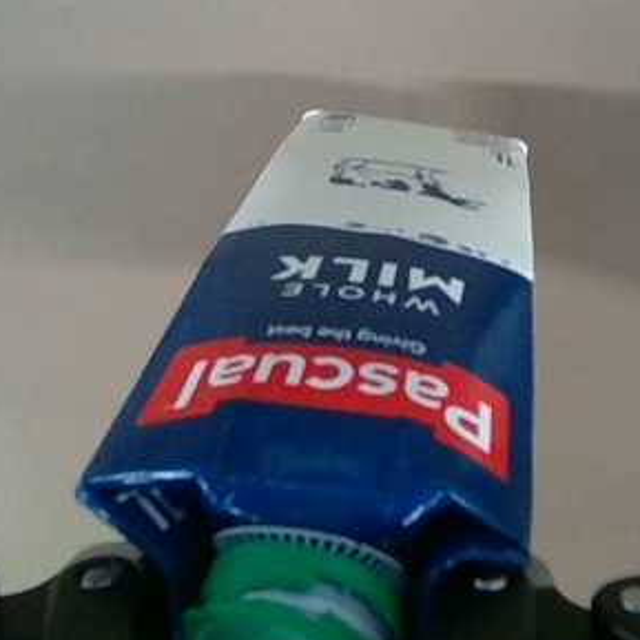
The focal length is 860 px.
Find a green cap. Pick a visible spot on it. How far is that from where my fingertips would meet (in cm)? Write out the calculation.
Where the fingertips would meet: pixel (329, 540), depth ≈ 16.4 cm
Green cap: pixel (295, 621), depth ≈ 10.4 cm
Ahead = object depth − fingertip depth = 10.4 − 16.4 = -6.0 cm
Right of the fingertips ≈ 0.0 cm
Down from the fingertips ≈ -1.3 cm
Total distance = √(ahead² + right² + down²) = √((-6.0)² + 0.0² + (-1.3)²) = 6.1 cm
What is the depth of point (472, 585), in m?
0.114
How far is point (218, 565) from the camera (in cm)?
11.5
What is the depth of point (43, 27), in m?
0.372
